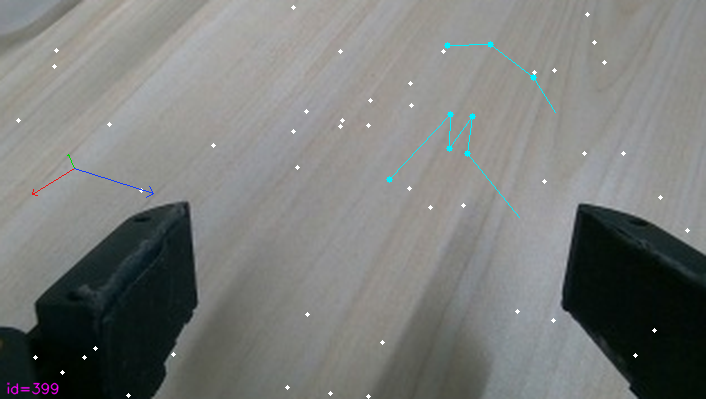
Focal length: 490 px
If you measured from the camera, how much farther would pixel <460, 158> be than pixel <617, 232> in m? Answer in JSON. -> {"estimate_m": 0.063}
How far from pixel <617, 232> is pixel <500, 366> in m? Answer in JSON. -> {"estimate_m": 0.053}
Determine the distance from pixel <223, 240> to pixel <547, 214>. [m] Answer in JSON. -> {"estimate_m": 0.092}
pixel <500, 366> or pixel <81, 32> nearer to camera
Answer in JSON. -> {"estimate": "pixel <500, 366>"}
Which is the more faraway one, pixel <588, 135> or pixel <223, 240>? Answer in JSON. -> {"estimate": "pixel <588, 135>"}
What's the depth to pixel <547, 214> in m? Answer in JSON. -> {"estimate_m": 0.142}
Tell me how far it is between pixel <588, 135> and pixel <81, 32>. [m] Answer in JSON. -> {"estimate_m": 0.160}
